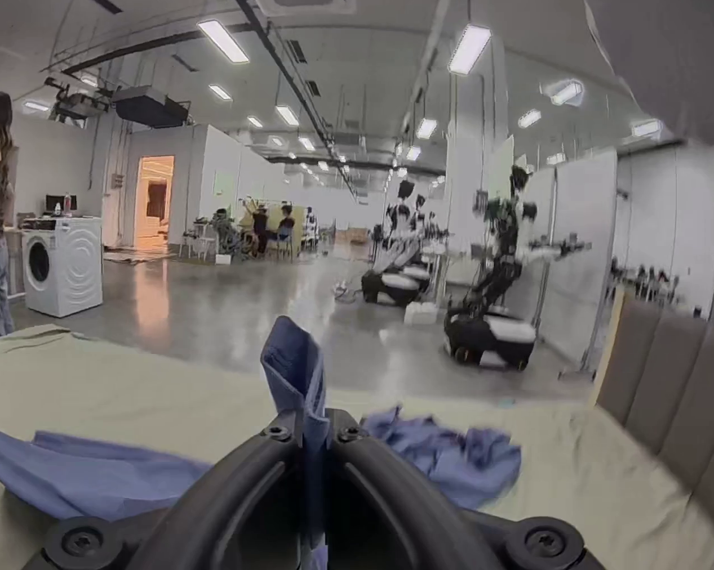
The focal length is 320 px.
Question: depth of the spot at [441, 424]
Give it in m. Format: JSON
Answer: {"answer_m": 0.66}

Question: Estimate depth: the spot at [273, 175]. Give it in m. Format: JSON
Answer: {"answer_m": 7.62}

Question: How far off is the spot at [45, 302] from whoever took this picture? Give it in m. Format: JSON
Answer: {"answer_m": 1.85}

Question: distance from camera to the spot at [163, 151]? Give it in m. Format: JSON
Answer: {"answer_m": 6.17}

